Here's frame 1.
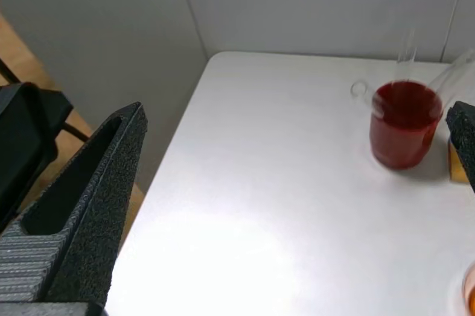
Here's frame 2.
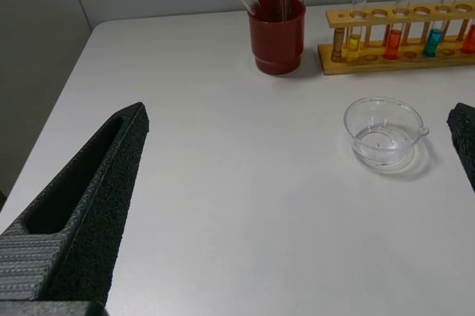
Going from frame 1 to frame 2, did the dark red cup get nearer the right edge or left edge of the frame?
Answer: left edge
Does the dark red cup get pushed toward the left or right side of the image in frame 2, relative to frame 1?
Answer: left
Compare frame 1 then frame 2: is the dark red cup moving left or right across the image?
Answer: left
